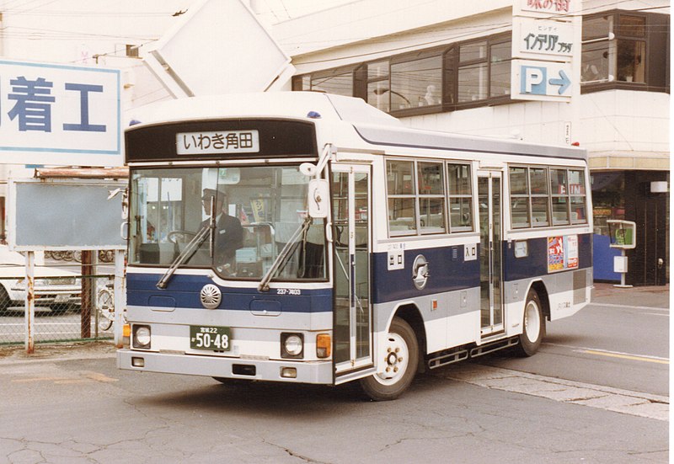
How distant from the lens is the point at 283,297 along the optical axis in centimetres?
852

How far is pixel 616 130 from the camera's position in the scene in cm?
2392

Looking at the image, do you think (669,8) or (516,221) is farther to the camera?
(669,8)

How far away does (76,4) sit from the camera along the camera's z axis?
167ft

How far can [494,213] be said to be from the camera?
1160 centimetres

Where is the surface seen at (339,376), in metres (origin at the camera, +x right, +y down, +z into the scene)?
(0.02, 1.33, 8.60)

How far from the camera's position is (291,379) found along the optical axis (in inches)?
332

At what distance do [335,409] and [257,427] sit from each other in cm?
109

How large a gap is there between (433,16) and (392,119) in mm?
19342

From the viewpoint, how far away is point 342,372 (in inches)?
341

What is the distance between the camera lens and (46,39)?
50.3 m

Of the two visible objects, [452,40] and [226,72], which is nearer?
[226,72]

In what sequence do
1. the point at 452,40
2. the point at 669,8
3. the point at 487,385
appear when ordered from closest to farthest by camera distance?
the point at 487,385, the point at 669,8, the point at 452,40

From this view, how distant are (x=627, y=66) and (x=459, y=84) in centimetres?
592

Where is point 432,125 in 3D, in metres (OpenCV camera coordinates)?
(3.05, -3.39, 29.67)

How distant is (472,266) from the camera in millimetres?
11023

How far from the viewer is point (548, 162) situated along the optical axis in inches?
510

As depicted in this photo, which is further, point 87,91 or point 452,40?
point 452,40

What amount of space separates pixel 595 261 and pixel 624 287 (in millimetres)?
1603

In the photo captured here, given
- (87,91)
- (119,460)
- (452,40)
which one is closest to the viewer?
(119,460)

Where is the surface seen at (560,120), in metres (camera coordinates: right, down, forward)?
(6.07, -3.04, 25.23)

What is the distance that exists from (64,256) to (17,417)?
49.7ft

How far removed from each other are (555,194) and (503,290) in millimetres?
2170
